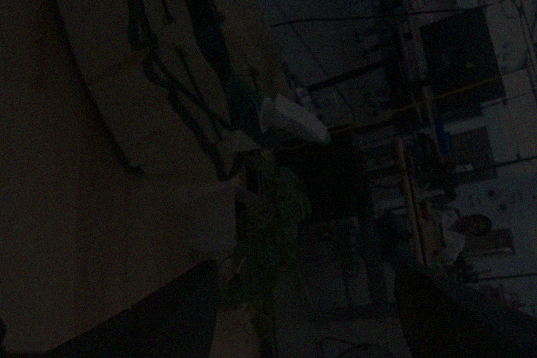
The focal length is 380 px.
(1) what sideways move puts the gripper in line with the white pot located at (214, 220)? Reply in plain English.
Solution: The left/right displacement of the white pot located at (214, 220) relative to the tool tip is 7.1 cm left.
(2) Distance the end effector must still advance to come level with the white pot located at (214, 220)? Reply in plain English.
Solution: Measured along the approach axis, the fingertips are short of the white pot located at (214, 220) by 26.4 cm.
